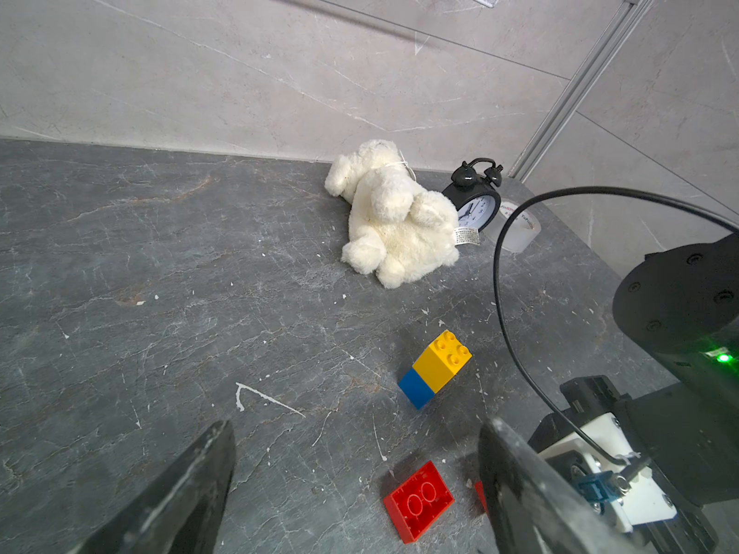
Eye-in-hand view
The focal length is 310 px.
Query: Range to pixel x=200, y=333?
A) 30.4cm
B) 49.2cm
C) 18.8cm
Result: A
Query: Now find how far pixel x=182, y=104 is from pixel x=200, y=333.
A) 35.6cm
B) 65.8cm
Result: A
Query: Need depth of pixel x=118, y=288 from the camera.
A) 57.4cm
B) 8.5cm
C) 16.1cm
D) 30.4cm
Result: D
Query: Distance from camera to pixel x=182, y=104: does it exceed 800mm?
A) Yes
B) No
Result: B
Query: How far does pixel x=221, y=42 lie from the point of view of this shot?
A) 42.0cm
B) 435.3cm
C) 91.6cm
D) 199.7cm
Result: A
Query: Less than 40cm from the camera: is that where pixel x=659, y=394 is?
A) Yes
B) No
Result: A
